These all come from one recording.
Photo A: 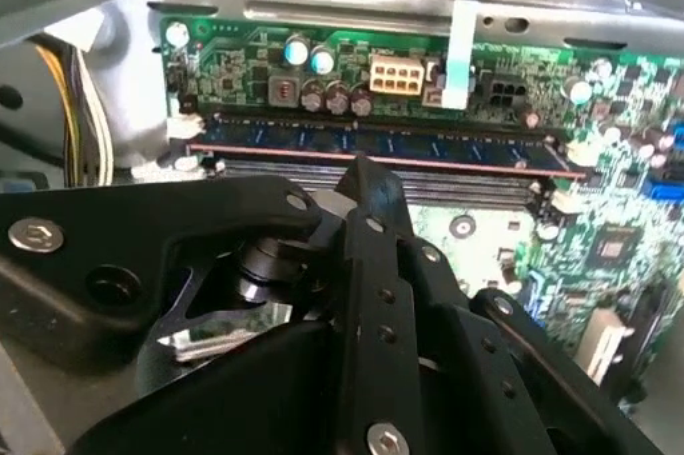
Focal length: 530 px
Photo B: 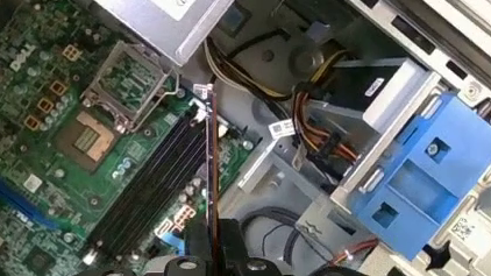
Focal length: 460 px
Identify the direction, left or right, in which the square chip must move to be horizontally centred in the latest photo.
Right.
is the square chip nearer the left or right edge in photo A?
Right.
